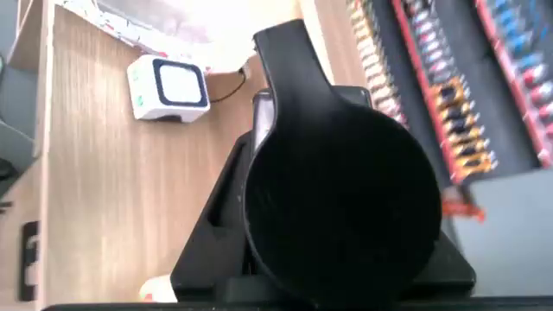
What's the z-distance of the surface at [203, 139] from the camera in inches? Format: JSON -> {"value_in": 23.2}
Estimate how far from the lens the surface at [49, 258] is. [inches] Format: JSON -> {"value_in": 13.4}
Estimate how far from the lens the surface at [128, 40] is. [inches] Format: JSON -> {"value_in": 18.4}
Looking at this photo, what's the depth of the surface at [82, 158] in inches? Format: JSON -> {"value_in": 15.7}
